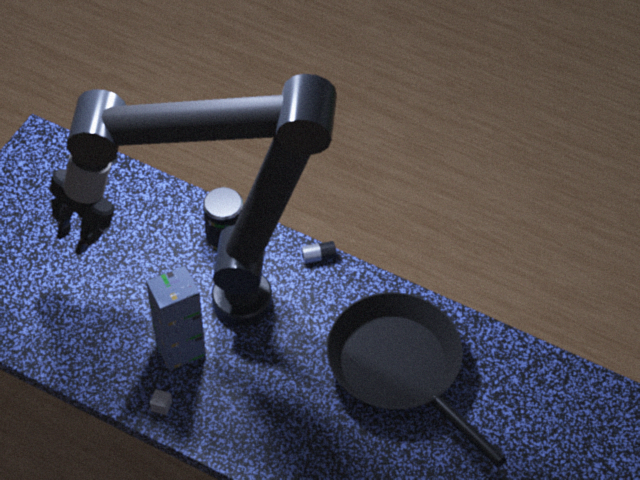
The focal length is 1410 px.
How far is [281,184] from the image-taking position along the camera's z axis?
222.8cm

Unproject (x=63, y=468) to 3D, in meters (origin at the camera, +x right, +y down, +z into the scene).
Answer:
(-0.559, 0.498, 3.065)

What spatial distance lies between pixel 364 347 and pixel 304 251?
220mm

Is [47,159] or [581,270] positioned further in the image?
[581,270]

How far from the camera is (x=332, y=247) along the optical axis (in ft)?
8.581

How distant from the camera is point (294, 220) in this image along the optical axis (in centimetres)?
346.2

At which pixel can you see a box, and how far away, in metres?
[176, 317], 2.371 metres

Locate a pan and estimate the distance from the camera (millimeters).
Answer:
(401, 357), 2513 millimeters

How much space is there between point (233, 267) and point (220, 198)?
0.213 meters

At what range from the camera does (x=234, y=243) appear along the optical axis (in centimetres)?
239.6

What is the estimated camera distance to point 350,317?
253.2cm

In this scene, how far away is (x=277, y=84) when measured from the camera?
371.9cm

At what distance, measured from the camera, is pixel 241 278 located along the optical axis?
7.989 ft

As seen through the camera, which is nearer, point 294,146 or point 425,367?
point 294,146

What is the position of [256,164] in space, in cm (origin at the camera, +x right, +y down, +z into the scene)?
(-16.1, -19.1, 356.2)

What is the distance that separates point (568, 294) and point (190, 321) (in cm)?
124.7

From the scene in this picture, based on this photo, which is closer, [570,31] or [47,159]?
[47,159]

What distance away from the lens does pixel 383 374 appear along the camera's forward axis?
2.492 m

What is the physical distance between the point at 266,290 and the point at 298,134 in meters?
0.521
